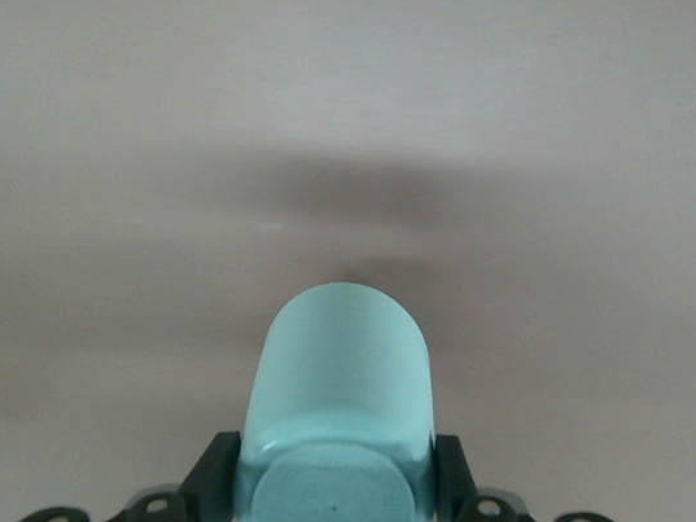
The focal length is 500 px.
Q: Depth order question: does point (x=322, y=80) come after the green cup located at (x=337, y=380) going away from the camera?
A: Yes.
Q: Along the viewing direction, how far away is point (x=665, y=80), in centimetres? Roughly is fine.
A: 28 cm.
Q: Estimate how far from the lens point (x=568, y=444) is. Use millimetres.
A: 337 mm.
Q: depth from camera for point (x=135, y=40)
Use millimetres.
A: 289 mm.
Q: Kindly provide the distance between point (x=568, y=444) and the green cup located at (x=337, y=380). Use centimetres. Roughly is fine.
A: 26 cm.
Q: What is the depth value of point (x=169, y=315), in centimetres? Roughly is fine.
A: 33 cm.
